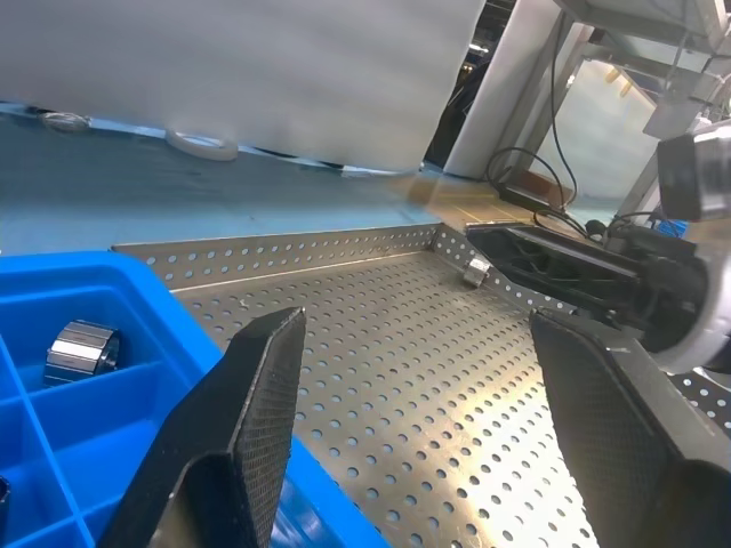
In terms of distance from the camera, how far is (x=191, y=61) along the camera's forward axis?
0.55 metres

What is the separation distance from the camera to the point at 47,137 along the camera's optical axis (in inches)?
18.36

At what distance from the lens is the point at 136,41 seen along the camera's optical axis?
50.7 cm

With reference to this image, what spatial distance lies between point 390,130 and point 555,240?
64.5 centimetres

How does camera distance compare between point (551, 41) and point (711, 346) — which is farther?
point (551, 41)

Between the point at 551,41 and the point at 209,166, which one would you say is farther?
the point at 551,41

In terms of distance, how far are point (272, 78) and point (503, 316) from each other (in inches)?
17.61

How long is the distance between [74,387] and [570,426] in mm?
182

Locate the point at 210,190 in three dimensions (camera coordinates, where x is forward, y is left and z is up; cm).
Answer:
(49.8, 17.2, 9.6)

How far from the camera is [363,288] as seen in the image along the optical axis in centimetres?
42.5

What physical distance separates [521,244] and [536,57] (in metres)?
0.97

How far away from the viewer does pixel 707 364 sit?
197mm

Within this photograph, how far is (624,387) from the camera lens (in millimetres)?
72

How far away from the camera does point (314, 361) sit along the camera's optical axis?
0.30 m

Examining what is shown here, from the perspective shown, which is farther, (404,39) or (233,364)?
(404,39)

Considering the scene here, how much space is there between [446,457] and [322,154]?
23.08 inches

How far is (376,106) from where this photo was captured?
758 millimetres

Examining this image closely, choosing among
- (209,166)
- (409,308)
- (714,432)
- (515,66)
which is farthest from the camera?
(515,66)

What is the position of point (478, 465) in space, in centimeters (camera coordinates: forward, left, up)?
(26.7, -6.7, -11.3)

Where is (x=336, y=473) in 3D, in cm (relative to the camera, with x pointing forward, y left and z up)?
(22.7, 1.5, -10.0)

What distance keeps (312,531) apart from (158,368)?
0.339ft

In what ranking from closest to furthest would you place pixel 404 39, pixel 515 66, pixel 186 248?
pixel 186 248
pixel 404 39
pixel 515 66

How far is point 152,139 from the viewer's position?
57.3cm
